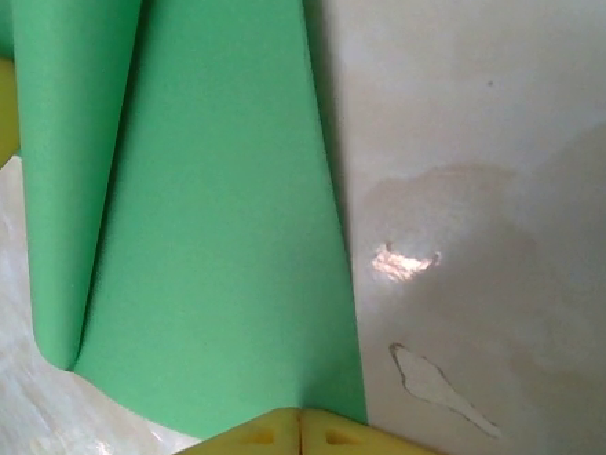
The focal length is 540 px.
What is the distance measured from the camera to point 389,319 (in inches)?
2.88

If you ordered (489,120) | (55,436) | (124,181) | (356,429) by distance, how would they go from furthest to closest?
(55,436) → (124,181) → (356,429) → (489,120)

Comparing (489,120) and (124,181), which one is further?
(124,181)

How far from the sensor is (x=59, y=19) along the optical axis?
0.071 meters

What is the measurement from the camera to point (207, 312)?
0.329 feet

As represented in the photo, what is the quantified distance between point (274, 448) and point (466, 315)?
33mm

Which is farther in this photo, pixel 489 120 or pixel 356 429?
pixel 356 429

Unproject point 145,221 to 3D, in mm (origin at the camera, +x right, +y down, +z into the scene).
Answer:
(-30, -1, 103)

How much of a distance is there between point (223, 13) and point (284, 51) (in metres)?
0.011

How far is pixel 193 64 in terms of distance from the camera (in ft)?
0.262

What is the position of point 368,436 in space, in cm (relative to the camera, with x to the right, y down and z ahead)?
(1.0, 3.1, 7.9)

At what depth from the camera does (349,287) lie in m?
0.076

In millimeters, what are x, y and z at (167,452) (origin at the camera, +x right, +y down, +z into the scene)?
(-35, 58, 138)

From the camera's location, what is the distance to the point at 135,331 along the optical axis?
0.122 meters

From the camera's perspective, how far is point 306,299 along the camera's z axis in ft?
0.268

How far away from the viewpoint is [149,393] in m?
0.129

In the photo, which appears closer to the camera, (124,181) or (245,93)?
(245,93)

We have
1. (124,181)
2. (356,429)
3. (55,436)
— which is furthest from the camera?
(55,436)

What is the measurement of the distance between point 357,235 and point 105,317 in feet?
0.266

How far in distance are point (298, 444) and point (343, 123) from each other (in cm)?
4.5

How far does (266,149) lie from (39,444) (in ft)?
0.705

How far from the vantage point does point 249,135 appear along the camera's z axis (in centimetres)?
7.8
